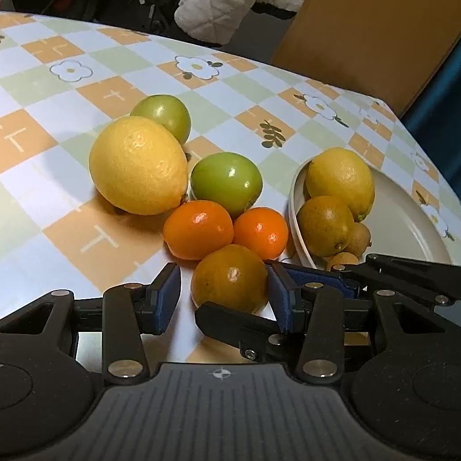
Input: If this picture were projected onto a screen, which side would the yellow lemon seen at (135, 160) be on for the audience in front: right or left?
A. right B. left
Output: B. left
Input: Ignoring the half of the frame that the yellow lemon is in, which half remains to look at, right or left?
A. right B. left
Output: A. right
